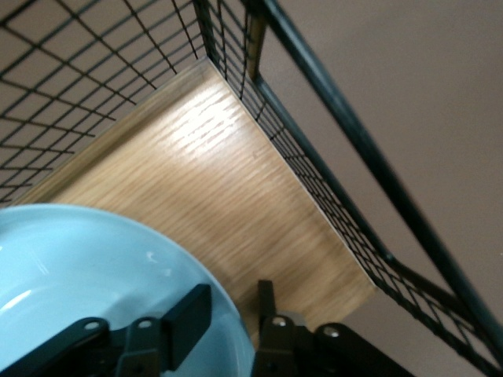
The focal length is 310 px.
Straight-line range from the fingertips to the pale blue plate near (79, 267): 7.9 cm.
